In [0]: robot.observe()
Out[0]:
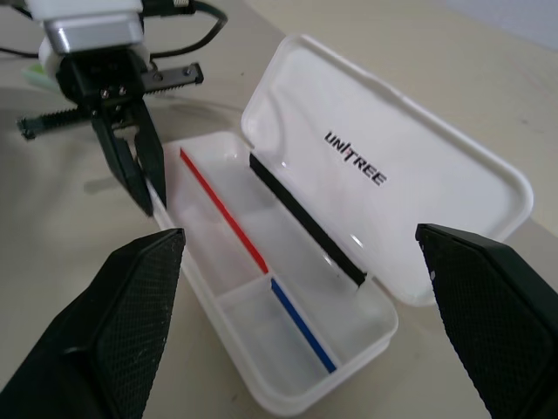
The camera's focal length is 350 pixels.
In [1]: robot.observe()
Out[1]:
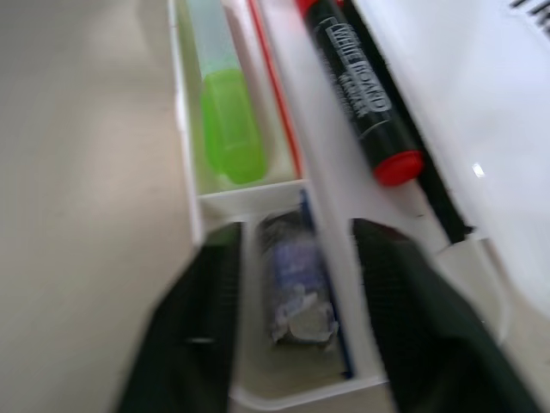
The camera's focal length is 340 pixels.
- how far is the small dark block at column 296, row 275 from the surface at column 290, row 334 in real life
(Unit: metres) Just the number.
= 0.017
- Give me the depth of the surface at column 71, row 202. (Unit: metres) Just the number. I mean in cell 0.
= 0.242
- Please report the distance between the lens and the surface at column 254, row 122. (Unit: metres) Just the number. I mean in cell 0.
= 0.277
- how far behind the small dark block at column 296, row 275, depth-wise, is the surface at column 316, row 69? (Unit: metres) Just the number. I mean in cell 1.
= 0.054
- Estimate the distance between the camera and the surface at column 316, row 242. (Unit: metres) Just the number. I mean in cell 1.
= 0.112
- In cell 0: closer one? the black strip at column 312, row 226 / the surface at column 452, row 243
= surface at column 452, row 243
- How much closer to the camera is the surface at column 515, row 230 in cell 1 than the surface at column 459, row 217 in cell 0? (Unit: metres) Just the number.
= 0.069
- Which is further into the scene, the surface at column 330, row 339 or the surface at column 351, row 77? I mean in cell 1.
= surface at column 351, row 77
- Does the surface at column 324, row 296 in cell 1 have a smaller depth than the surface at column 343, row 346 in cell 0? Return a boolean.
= true
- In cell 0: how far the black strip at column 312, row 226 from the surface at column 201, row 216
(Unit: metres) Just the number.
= 0.076
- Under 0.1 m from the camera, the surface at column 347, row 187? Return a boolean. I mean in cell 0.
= false
